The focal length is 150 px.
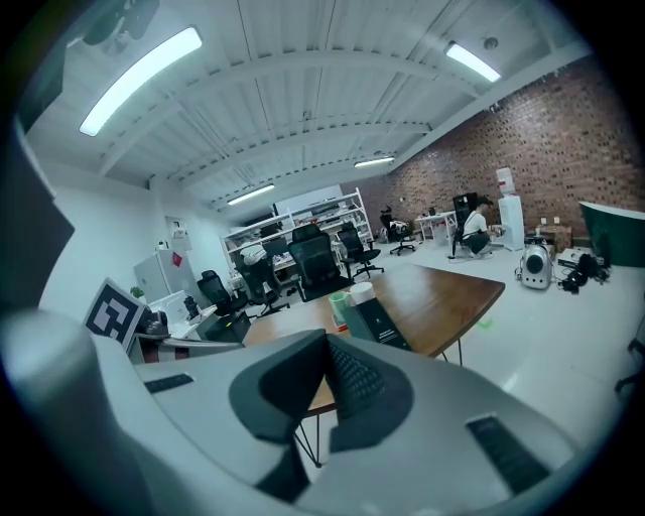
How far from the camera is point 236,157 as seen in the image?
80.67 inches

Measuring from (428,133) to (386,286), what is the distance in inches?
148.42

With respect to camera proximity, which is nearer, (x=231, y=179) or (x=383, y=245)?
(x=231, y=179)

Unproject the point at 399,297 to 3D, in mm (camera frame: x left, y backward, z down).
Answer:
(-280, -528, 153)

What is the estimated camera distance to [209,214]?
3.143 metres

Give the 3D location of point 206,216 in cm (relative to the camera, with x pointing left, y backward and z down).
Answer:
(277.5, -295.5, -95.7)

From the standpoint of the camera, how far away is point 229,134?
153.5 cm

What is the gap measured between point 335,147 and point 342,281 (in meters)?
2.888

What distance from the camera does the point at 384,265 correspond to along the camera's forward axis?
2.889 metres

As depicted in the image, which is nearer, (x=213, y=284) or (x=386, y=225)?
(x=213, y=284)

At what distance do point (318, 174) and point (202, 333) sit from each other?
3.957 m

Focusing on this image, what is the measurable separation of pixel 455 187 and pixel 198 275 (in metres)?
5.007

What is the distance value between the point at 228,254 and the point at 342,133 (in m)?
3.639

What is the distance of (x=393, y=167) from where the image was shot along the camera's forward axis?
387.0cm

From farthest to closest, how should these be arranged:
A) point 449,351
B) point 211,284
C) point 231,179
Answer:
point 231,179
point 211,284
point 449,351

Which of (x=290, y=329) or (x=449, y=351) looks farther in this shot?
(x=449, y=351)

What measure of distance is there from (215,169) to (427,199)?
4518mm

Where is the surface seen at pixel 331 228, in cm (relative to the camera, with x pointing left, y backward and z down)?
(-14.1, -350.1, -67.5)

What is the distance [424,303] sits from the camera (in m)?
0.434

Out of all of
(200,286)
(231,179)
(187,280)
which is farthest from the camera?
(231,179)

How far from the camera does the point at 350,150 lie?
10.183 ft

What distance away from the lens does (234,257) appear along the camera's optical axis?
11.760ft

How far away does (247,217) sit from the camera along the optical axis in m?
4.161
